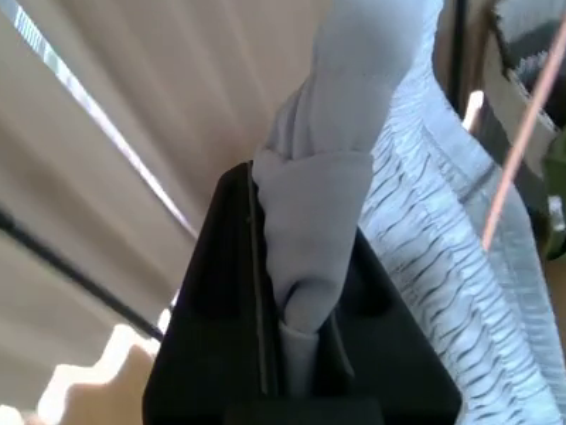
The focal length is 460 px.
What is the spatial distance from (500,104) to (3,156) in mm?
937

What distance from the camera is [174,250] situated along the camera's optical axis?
3.554 feet

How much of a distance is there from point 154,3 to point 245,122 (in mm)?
317

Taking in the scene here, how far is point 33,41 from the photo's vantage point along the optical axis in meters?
0.573

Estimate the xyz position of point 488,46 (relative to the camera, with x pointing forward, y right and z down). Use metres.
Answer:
(0.959, 0.411, -0.337)

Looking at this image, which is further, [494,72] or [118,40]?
[494,72]

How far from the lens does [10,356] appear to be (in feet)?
3.428

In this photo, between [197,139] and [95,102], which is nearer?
[95,102]

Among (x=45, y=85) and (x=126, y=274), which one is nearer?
(x=45, y=85)

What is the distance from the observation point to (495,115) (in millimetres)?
997

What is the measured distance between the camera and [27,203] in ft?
2.601

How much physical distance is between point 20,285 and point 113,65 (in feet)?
1.771

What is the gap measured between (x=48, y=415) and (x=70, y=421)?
0.076 m

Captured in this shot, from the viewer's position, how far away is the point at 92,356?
125.5 centimetres

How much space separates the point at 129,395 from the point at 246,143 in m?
0.786

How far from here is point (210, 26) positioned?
74.4 centimetres

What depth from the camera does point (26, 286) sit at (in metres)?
0.934

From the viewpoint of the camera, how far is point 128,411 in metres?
1.223

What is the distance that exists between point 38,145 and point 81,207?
182 mm

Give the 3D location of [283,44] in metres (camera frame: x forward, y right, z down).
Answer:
(0.855, -0.002, -0.315)

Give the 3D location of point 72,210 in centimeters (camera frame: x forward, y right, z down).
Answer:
(87.6, -42.0, -0.4)
